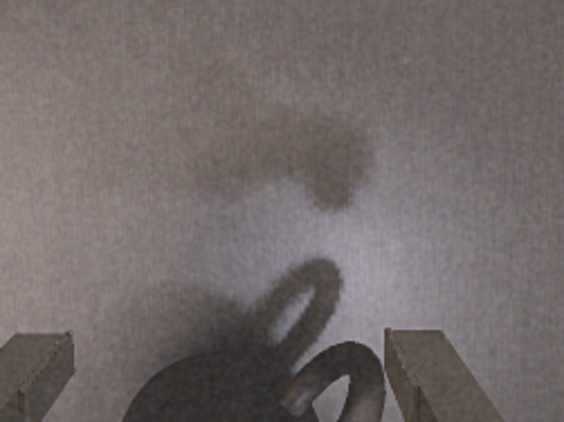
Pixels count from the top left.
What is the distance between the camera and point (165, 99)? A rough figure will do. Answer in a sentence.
The camera sees point (165, 99) at a depth of 21 cm.
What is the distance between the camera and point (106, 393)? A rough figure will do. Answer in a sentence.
The camera sees point (106, 393) at a depth of 23 cm.
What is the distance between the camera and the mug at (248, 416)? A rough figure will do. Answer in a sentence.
The camera sees the mug at (248, 416) at a depth of 18 cm.
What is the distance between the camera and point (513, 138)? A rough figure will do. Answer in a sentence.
The camera sees point (513, 138) at a depth of 21 cm.
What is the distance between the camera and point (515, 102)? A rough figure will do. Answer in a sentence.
The camera sees point (515, 102) at a depth of 21 cm.
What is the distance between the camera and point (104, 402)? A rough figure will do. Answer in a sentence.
The camera sees point (104, 402) at a depth of 23 cm.
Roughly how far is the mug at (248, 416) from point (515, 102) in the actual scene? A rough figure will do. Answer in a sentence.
The mug at (248, 416) and point (515, 102) sit about 14 cm from each other.
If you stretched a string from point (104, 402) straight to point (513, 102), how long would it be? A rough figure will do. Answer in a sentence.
In the real scene, point (104, 402) and point (513, 102) are separated by 18 cm, point to point.
